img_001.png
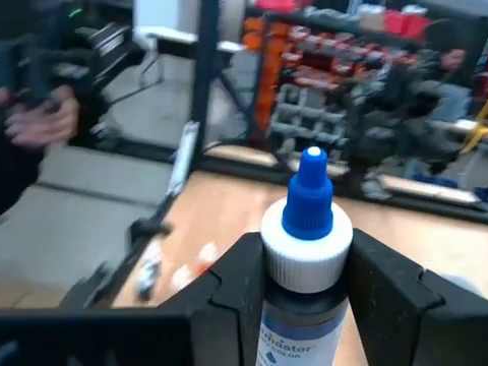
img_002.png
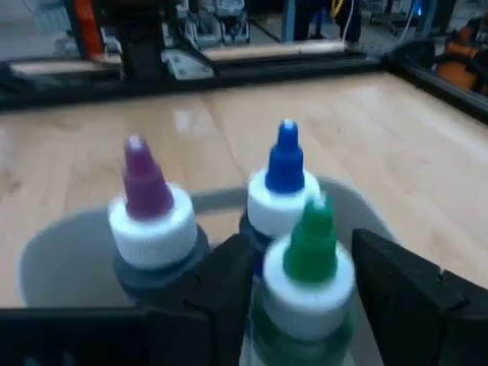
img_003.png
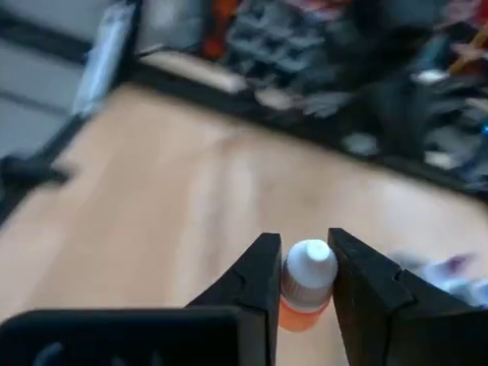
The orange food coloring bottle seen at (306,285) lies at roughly 8.5 cm from the camera.
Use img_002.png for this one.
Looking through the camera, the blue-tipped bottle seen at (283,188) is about 11.5 cm away.
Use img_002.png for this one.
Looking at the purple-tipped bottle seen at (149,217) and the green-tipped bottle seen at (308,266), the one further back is the purple-tipped bottle.
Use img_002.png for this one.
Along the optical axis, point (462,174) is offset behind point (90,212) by 15.0 cm.
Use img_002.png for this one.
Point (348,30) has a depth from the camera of 214.1 cm.
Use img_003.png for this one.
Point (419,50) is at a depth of 30.4 cm.
